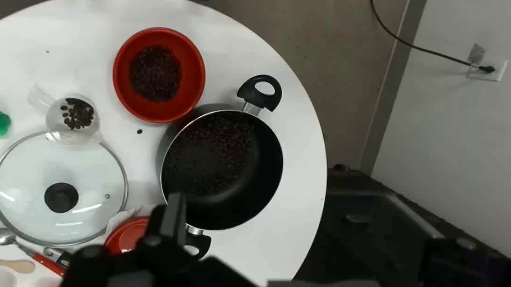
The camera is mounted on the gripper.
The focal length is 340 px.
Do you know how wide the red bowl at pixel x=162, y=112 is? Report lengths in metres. Approximately 0.17m.
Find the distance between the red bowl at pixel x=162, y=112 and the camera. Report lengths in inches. Its depth is about 26in.
